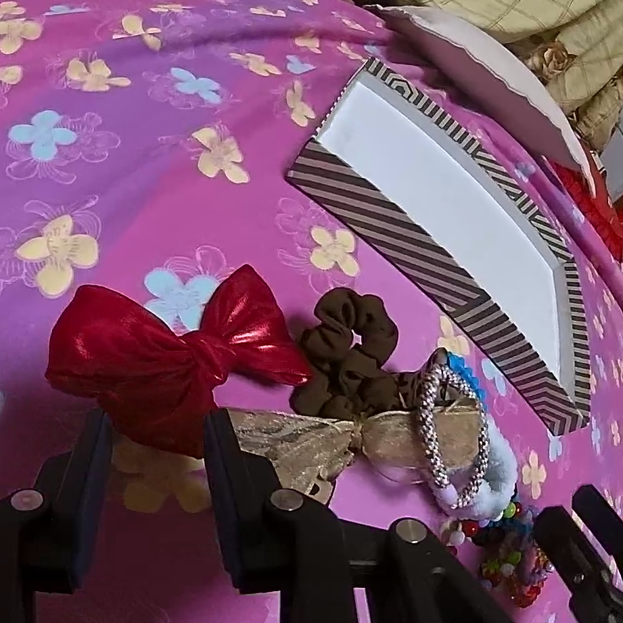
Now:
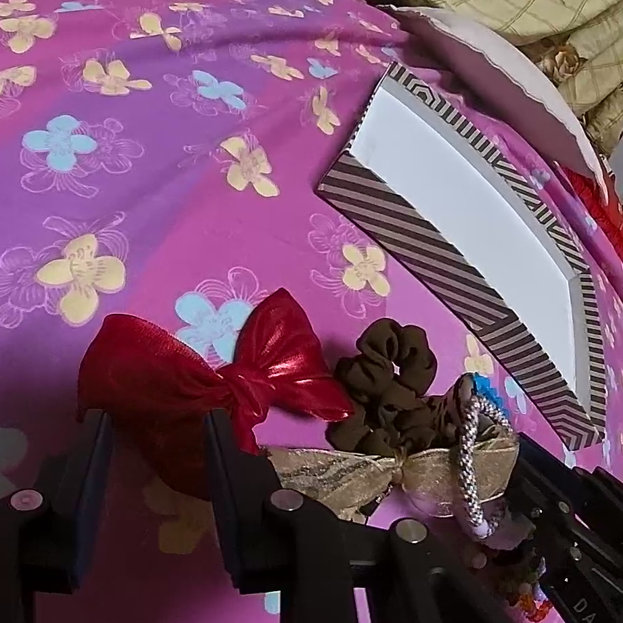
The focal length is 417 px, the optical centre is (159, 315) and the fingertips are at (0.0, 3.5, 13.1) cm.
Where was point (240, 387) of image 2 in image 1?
[201, 351]
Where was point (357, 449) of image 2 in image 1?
[318, 414]
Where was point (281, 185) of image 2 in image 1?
[252, 172]
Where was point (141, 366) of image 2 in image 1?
[109, 332]
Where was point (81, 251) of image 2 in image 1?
[57, 230]
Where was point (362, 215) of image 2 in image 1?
[332, 200]
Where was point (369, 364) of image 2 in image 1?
[327, 330]
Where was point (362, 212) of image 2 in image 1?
[331, 197]
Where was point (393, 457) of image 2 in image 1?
[352, 420]
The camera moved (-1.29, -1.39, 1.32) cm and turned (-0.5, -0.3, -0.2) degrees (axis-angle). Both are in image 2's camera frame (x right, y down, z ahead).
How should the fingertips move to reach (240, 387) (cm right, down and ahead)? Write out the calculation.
Match in image 1: (201, 351)
Lens distortion: small
Corrected for the turn = (201, 351) rotated by (0.5, 0.3, 0.2) degrees = (203, 348)
Disparity in y = 348 − 387 = -39 px
Pixels from centre = 348 − 315 = 33 px
Depth = (focal length × move down − pixels from centre × move ahead) / disparity = (417 × (-1.39) − 33 × 1.32) / (-39) = (-579.63 − 43.56) / (-39) = -623.19 / (-39) = 16.0 cm
Right of the camera = (x − centre x) × depth / focal length = (240 − 159) × 16.0 / 417 = 3.1 cm
Down from the camera = (y − centre y) × depth / focal length = (387 − 315) × 16.0 / 417 = 2.8 cm
Offset = (right, down, depth) − fingertips = (3.1, 2.8, 16.0) − (0.0, 3.5, 13.1) = (3.1, -0.7, 2.9) cm
Between the fingers? no
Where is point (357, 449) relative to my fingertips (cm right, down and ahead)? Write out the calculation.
Match in image 1: (318, 414)
Lens distortion: too large to triangulate
Estimated depth ≈ 16.0 cm
Right of the camera ≈ 8.6 cm
Down from the camera ≈ 5.8 cm
Offset = (right, down, depth) − fingertips = (8.6, 5.8, 16.0) − (0.0, 3.5, 13.1) = (8.6, 2.3, 2.9) cm
Between the fingers? no
